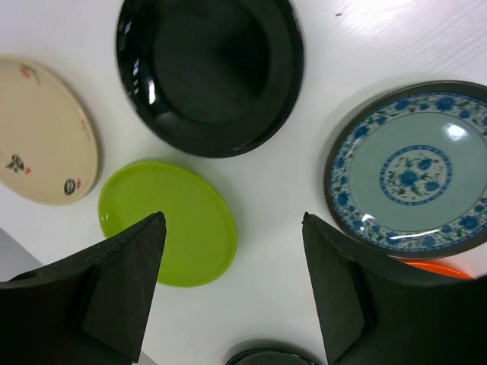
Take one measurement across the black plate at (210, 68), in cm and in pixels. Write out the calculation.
Actual size ≈ 14.6 cm
Opposite edges: (121, 78), (301, 78)
Apparent size = 301 − 121 = 180 px
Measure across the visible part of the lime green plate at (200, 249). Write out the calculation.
Actual size ≈ 14.8 cm
Opposite edges: (114, 174), (226, 268)
Apparent size = √((226 − 114)² + (268 − 174)²) = 146 px
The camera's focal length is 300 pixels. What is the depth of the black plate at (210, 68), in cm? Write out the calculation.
Distance from the camera = focal length × actual size / apparent size = 300 × 14.6 / 180 = 24.3 cm
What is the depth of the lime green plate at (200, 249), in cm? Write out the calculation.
Distance from the camera = focal length × actual size / apparent size = 300 × 14.8 / 146 = 30.4 cm
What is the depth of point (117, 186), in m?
0.300
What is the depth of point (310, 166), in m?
0.259
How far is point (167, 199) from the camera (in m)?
0.300
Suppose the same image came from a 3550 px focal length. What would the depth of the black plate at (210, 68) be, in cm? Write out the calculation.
Distance from the camera = focal length × actual size / apparent size = 3550 × 14.6 / 180 = 287.9 cm
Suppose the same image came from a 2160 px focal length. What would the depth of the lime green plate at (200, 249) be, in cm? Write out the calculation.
Distance from the camera = focal length × actual size / apparent size = 2160 × 14.8 / 146 = 219.0 cm
